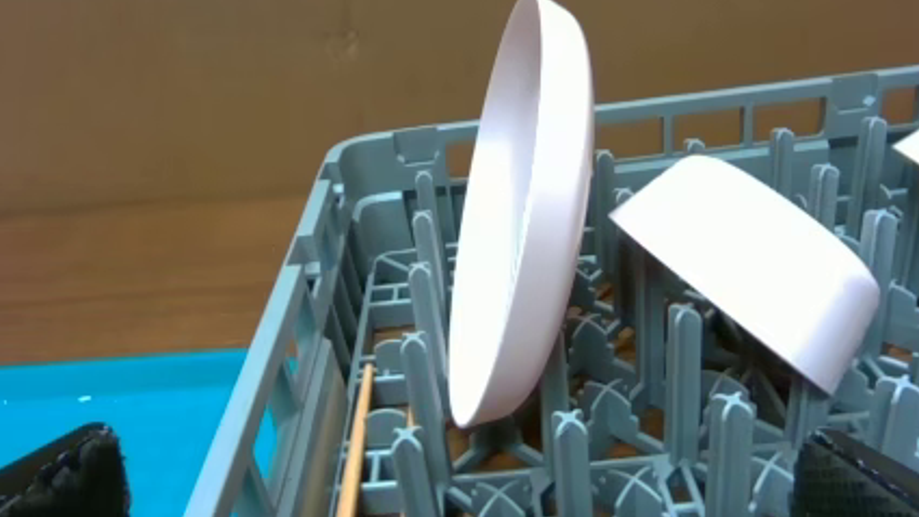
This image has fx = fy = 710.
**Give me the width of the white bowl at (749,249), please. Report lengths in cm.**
4.9 cm

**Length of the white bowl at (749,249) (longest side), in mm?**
99 mm

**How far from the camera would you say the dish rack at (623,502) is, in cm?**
26.9 cm

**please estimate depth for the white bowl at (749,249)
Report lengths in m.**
0.259 m

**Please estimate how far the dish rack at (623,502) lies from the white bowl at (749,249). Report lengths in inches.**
4.2 in

